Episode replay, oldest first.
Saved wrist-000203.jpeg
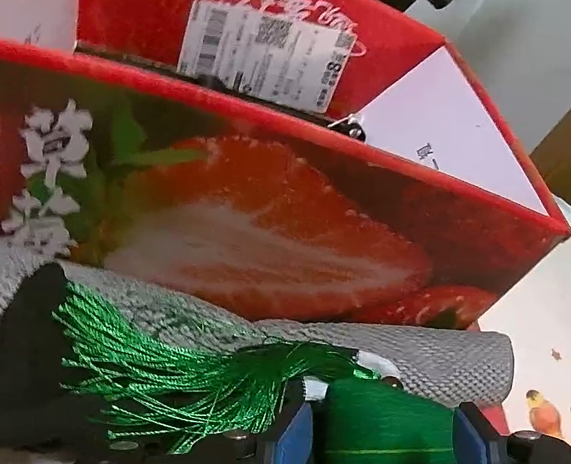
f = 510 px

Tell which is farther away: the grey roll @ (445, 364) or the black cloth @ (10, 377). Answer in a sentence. I'd go with the grey roll.
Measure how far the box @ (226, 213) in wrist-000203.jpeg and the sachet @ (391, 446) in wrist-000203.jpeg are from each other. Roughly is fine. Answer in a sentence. I get 109mm.
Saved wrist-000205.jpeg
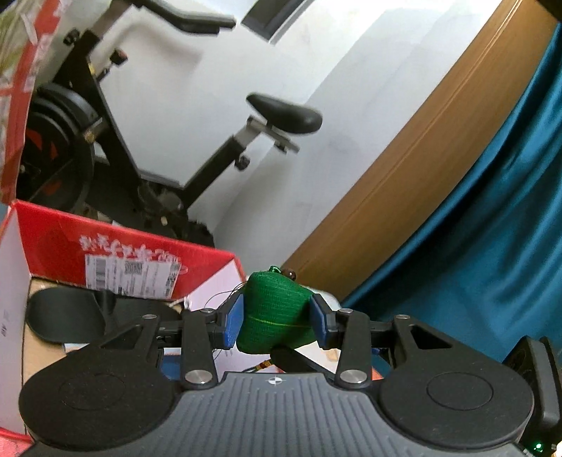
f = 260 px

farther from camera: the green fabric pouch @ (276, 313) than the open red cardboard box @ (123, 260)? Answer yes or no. no
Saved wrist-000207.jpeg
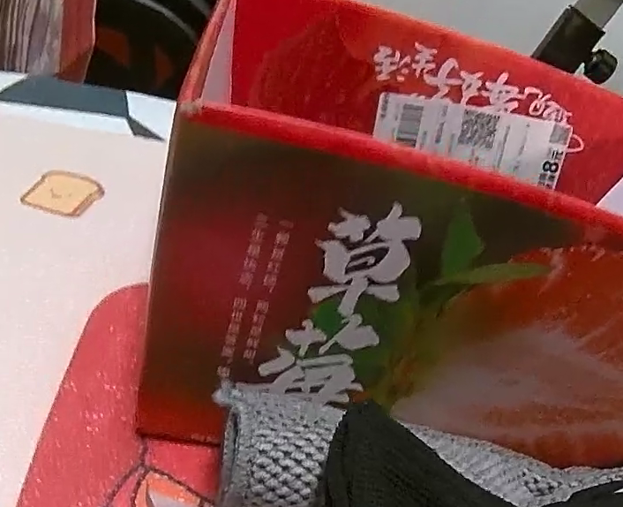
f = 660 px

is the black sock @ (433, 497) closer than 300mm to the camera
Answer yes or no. yes
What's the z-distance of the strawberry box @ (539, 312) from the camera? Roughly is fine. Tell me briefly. Looks like 203mm.
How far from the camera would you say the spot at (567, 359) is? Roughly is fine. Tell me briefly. Approximately 214mm.
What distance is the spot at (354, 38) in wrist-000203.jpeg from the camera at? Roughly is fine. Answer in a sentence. It's about 377mm away.
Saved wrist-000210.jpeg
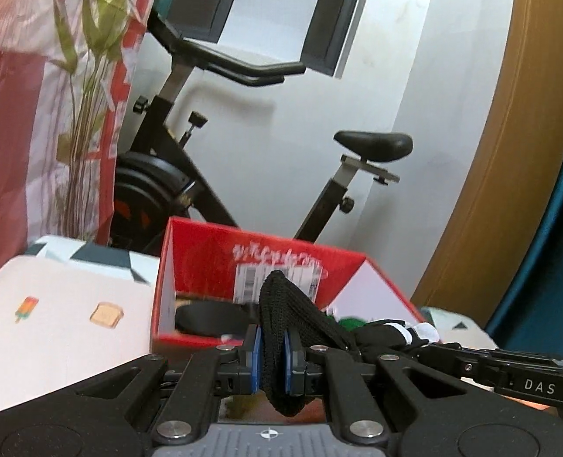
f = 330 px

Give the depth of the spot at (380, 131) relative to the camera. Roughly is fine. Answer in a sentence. Its depth is about 1210mm.
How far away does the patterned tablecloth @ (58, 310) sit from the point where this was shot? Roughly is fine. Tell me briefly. Close to 337mm.
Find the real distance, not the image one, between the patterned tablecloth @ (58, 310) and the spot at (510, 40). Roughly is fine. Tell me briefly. Somewhere around 1105mm.
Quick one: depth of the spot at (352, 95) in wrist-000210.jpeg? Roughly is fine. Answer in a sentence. The camera is 1145mm from the spot at (352, 95) in wrist-000210.jpeg.
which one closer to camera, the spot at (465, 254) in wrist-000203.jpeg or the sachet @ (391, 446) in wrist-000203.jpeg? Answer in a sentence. That would be the sachet @ (391, 446) in wrist-000203.jpeg.
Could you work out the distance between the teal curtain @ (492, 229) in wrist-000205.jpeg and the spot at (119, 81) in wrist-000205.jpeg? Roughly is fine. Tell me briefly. approx 1216mm
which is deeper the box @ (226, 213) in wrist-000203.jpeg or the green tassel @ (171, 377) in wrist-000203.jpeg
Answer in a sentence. The box is the farther one.
